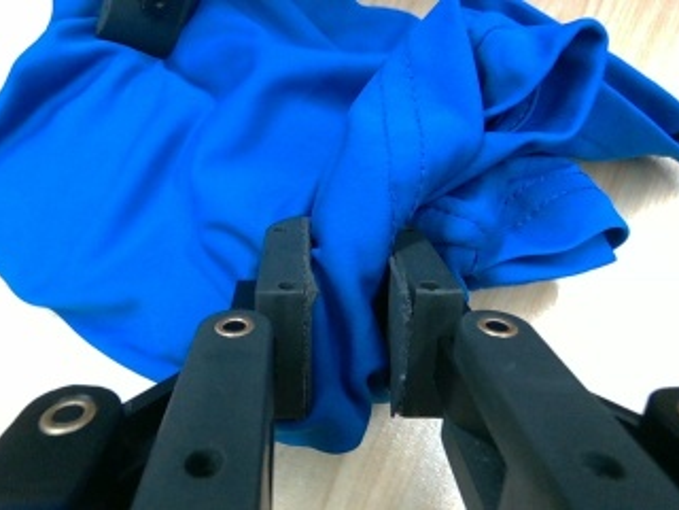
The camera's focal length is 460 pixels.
the spot at pixel column 514, row 62 distance from lens - 10 cm
farther object (the spot at pixel column 342, row 32 | the spot at pixel column 586, row 226) - The spot at pixel column 342, row 32
viewer distance to the spot at pixel column 438, row 366 - 8 cm
camera depth of the spot at pixel column 448, row 389 - 8 cm
depth reading for the spot at pixel column 47, row 362 - 13 cm
lens-to-spot at pixel column 374, row 404 distance - 12 cm
